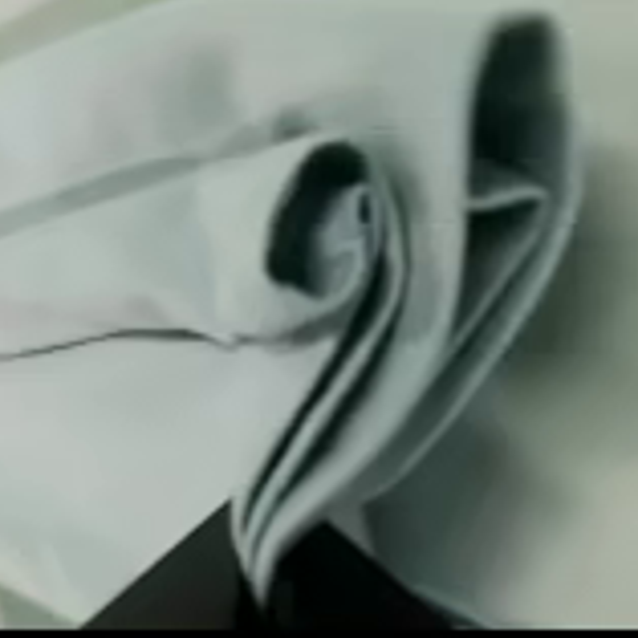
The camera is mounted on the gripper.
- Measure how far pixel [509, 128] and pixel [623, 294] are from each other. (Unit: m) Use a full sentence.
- Measured in 3D, the distance from pixel [509, 128] to pixel [623, 294] is 0.037 m.
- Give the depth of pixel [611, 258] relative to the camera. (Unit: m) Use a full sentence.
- The scene depth at pixel [611, 258] is 0.161 m.
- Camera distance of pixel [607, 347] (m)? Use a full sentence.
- The distance between the camera and pixel [607, 347] comes out to 0.168 m.
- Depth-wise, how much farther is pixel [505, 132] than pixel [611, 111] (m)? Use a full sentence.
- The additional distance from the camera to pixel [505, 132], beyond pixel [611, 111], is 0.024 m.
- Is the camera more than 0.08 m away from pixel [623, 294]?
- yes
